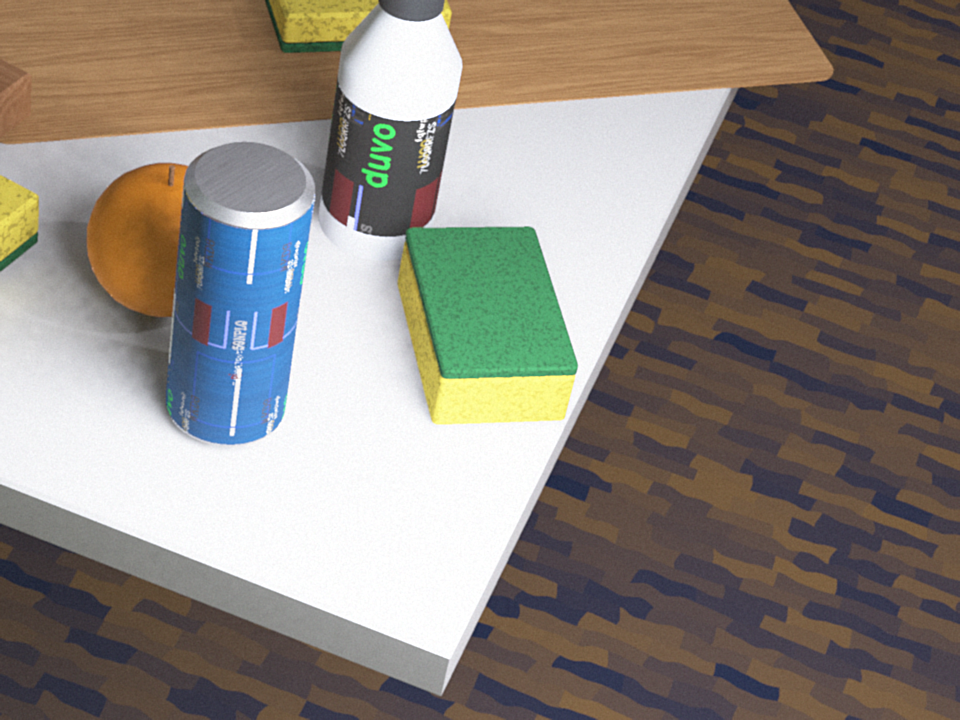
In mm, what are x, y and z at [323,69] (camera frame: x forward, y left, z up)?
(1187, 83, 153)

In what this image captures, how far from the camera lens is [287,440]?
3.252 feet

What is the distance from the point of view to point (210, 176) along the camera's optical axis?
2.965 ft

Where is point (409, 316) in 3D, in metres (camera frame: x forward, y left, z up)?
(1.049, 0.033, 0.020)

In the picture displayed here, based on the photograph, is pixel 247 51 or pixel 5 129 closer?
pixel 5 129

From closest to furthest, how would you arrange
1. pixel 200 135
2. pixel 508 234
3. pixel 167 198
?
pixel 167 198 < pixel 508 234 < pixel 200 135

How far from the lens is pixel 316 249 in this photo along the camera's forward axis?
3.560 ft

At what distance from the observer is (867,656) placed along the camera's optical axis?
184.2 centimetres

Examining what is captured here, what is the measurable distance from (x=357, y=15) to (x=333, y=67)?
0.03m

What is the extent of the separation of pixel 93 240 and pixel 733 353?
3.786 ft

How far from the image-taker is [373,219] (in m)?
1.07

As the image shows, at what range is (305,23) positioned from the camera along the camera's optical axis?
1.18 meters

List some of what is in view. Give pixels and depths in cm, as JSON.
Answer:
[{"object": "sponge", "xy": [486, 325], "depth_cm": 101.2}]

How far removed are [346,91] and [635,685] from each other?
0.86 meters

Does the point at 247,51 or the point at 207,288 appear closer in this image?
the point at 207,288

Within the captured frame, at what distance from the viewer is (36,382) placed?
0.99 metres

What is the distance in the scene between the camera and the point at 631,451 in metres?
1.97

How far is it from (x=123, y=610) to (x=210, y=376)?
846mm
